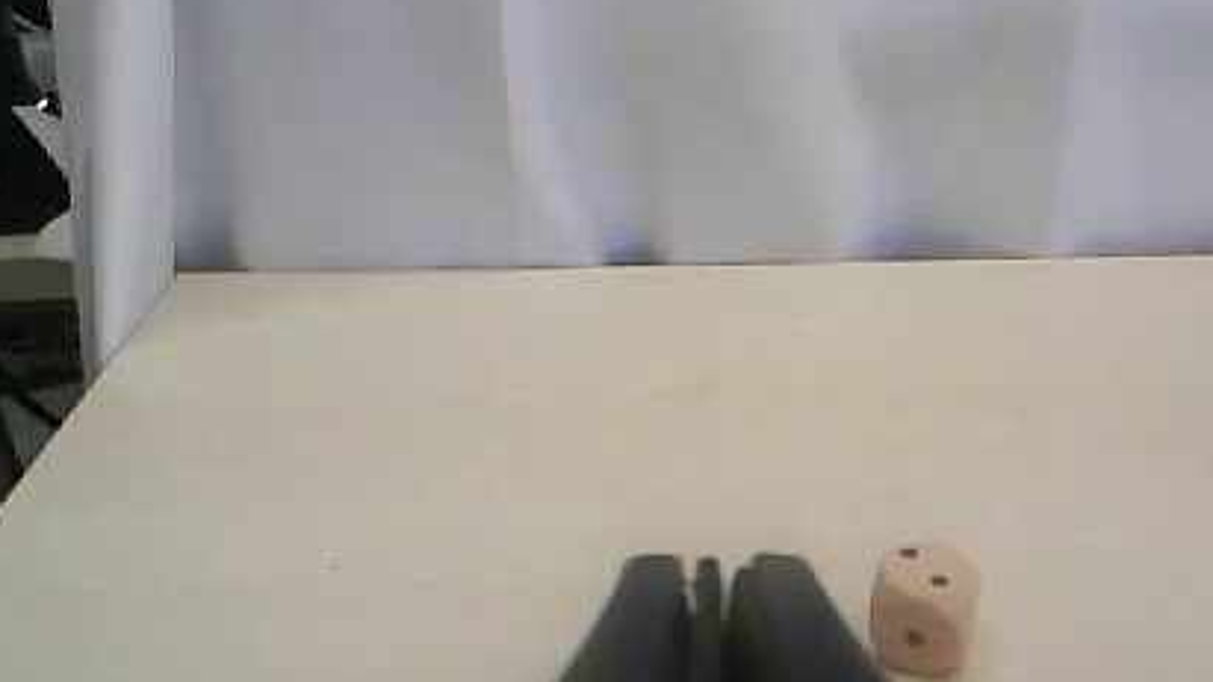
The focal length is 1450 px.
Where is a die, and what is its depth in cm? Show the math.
Position in the image: (925, 597)
Endpoints: (913, 671), (932, 545)
Size in pixels = √((932 − 913)² + (671 − 545)²) = 127 px
True size ≈ 3.7 cm
Depth = focal length × true size ÷ size in pixels = 1450 × 3.7 ÷ 127 = 42.2 cm
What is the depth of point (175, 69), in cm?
64.7
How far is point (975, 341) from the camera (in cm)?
62.5
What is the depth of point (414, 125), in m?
0.658
